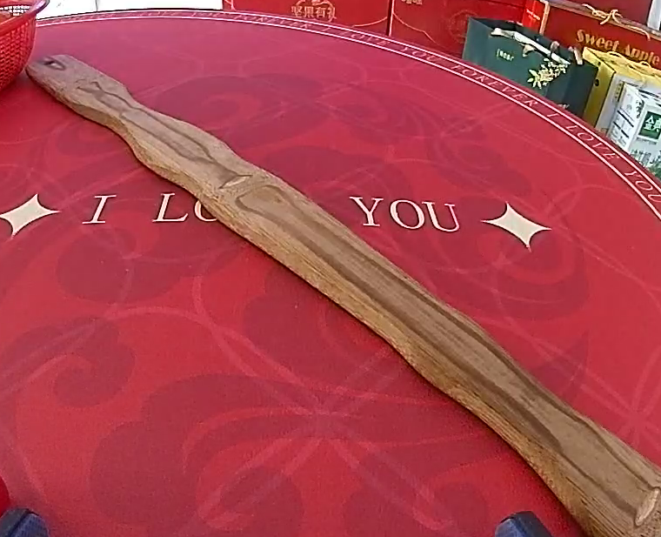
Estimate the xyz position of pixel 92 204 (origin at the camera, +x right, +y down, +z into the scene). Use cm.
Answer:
(-9.1, -2.7, 19.3)

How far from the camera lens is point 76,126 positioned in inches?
9.60

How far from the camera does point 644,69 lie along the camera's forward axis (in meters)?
1.213

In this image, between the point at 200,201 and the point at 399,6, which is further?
the point at 399,6

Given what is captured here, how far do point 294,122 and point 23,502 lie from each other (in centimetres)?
20.3

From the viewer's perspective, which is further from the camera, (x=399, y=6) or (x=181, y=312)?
(x=399, y=6)

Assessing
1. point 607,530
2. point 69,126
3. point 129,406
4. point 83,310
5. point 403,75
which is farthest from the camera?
point 403,75

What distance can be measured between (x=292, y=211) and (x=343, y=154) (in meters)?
0.061

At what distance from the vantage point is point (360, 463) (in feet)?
0.403

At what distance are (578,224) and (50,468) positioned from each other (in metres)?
0.215

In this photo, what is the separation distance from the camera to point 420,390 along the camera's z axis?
141 millimetres

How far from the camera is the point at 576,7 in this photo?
3.952 ft

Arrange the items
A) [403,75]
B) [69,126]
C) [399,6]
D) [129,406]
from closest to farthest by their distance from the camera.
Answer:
[129,406]
[69,126]
[403,75]
[399,6]

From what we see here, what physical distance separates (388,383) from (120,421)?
71 mm

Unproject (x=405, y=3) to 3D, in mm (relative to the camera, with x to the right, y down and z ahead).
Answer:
(204, -684, 1253)

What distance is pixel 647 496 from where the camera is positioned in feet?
0.364

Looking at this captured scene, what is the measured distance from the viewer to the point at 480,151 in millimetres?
251

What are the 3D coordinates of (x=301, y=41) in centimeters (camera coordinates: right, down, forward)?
(-1.7, -16.1, 35.5)

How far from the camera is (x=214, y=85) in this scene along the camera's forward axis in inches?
11.18

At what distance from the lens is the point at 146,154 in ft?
0.684

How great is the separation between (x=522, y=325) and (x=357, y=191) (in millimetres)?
84

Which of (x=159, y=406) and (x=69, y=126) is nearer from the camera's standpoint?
(x=159, y=406)

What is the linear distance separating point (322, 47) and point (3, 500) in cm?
33.0
